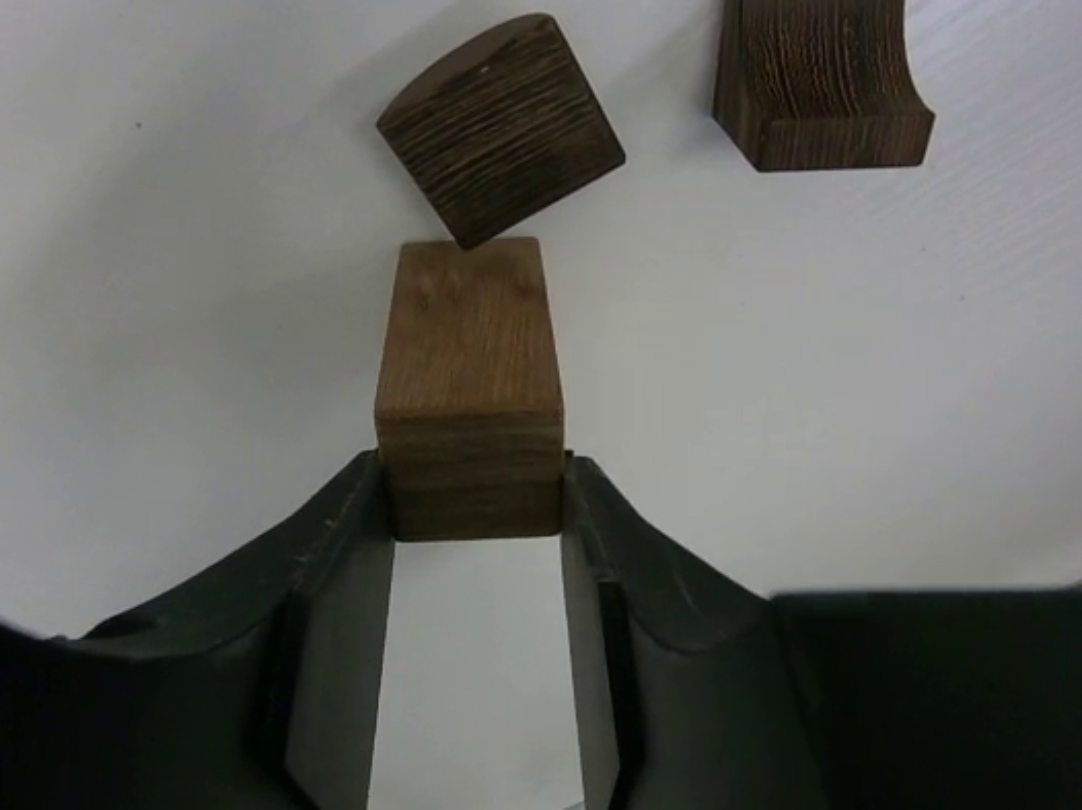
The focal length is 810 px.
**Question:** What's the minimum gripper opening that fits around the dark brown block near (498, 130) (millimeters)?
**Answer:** Around 35 mm, I'd say.

